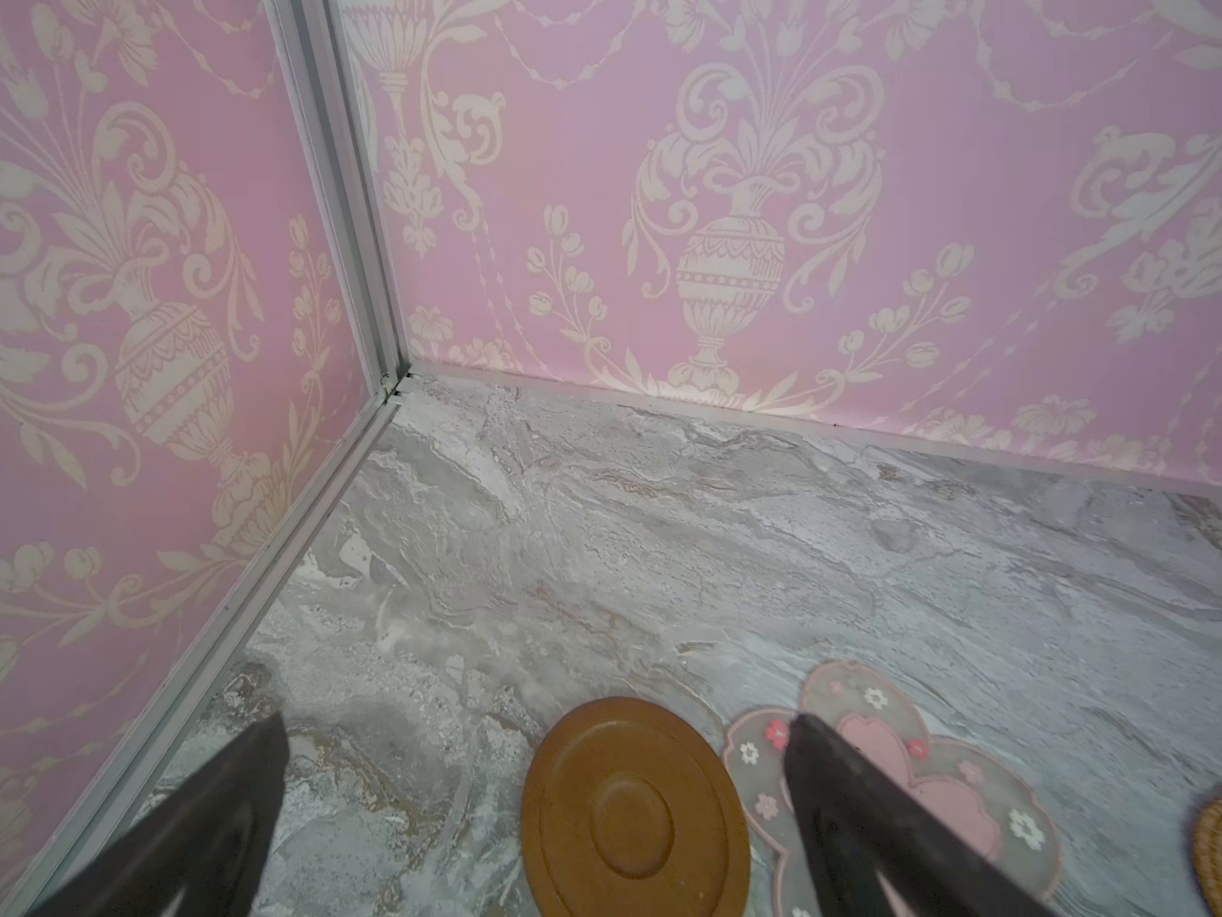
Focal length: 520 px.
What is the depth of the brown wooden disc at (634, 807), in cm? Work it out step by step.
Real size ≈ 10.7 cm
Edge pixels: (522, 807), (741, 807)
Size in the image = 741 - 522 = 219 px
Distance from the camera = focal length × real size / size in the image = 520 × 10.7 / 219 = 25.4 cm
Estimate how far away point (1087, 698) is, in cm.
29.4
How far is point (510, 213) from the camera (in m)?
0.44
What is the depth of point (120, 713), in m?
0.33
